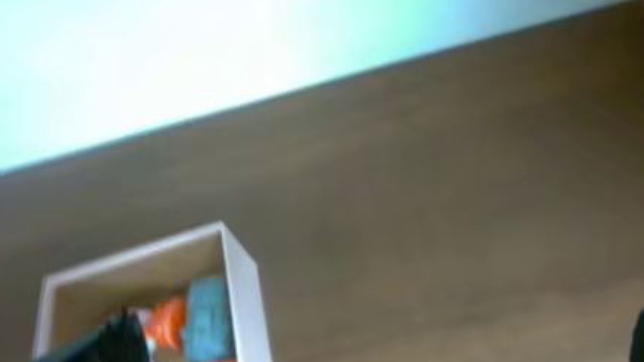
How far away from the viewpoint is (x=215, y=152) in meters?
0.699

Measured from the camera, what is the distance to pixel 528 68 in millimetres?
656

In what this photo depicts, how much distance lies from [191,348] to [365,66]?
1.567 feet

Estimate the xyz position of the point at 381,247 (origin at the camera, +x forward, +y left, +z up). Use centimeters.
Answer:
(55.9, -7.1, -7.8)

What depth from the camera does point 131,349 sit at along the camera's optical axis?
9.5 centimetres

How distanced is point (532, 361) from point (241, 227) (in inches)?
14.50

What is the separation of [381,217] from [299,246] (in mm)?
105

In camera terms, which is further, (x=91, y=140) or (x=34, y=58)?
(x=91, y=140)

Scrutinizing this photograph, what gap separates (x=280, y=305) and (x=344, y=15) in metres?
0.399

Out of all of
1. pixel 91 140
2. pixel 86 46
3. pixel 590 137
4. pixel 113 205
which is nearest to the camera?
pixel 590 137

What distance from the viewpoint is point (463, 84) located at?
665mm

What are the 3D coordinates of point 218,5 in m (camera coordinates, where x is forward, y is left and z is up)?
(0.623, 0.131, 0.227)

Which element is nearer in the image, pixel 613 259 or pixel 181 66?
pixel 613 259

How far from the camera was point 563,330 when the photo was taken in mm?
461

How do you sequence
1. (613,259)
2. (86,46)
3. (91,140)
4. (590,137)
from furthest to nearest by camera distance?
1. (91,140)
2. (86,46)
3. (590,137)
4. (613,259)

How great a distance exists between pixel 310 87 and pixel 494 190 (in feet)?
1.048

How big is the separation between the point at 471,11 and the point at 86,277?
2.020 feet

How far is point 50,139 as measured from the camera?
2.476 feet

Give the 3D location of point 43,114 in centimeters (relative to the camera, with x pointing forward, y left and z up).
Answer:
(71.7, 39.1, 9.6)

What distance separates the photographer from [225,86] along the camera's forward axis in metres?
0.734

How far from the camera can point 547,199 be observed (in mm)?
541

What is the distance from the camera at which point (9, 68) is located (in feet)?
2.128
